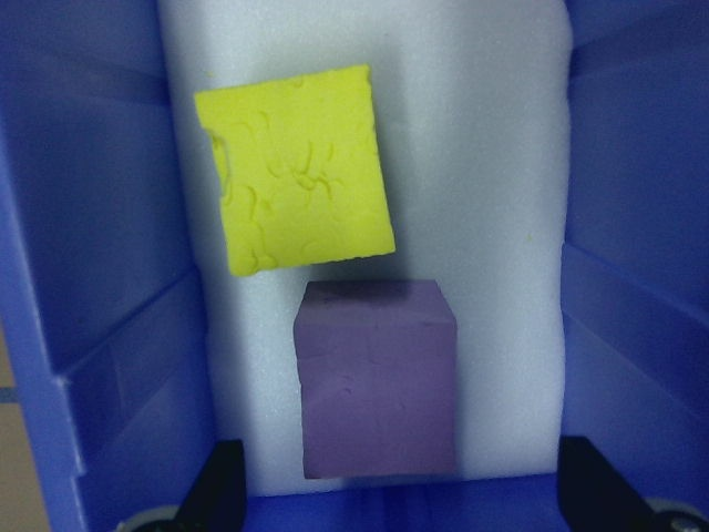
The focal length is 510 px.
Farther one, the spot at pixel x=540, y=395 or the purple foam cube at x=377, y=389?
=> The spot at pixel x=540, y=395
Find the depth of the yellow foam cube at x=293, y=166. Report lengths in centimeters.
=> 17 centimeters
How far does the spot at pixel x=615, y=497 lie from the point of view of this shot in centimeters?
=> 11 centimeters
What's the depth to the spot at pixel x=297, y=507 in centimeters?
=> 27 centimeters
